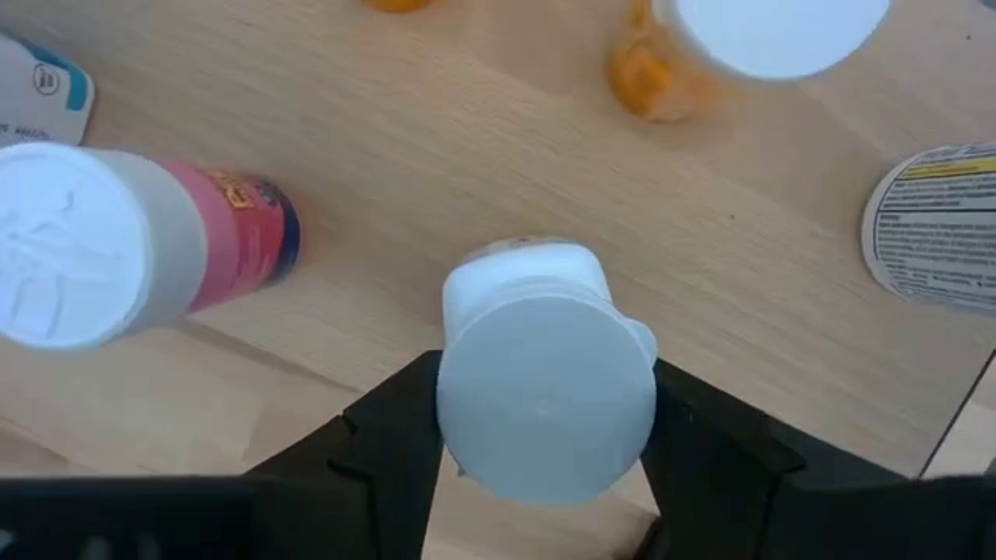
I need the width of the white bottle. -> Looks like 1.5 inches.
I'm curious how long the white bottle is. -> Approximately 2.1 inches.
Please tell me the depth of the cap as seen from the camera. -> 3.4 inches or so.
